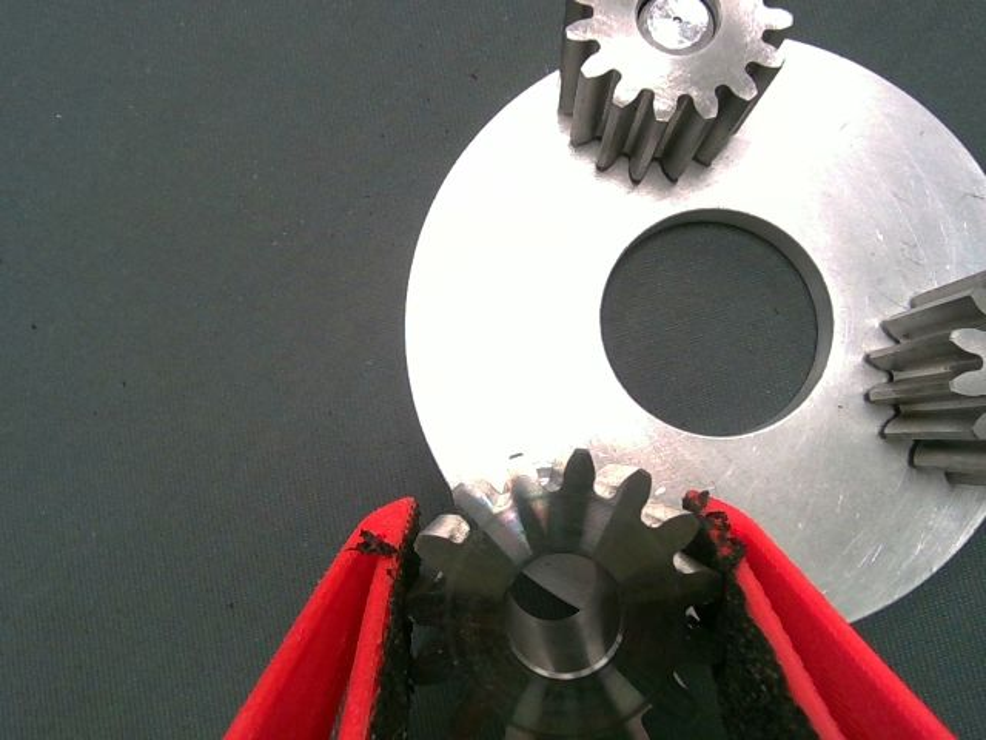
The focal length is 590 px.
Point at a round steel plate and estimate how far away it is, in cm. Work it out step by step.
Location: (509, 279)
Opposite edges: (665, 488), (813, 49)
Size in the image = sqrt((813 - 665)**2 + (488 - 49)**2) = 463 px
Real size ~ 10.9 cm
Depth = focal length * real size / size in the image = 590 * 10.9 / 463 = 13.9 cm
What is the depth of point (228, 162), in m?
0.14
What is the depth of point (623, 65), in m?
0.11
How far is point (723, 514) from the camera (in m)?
0.09
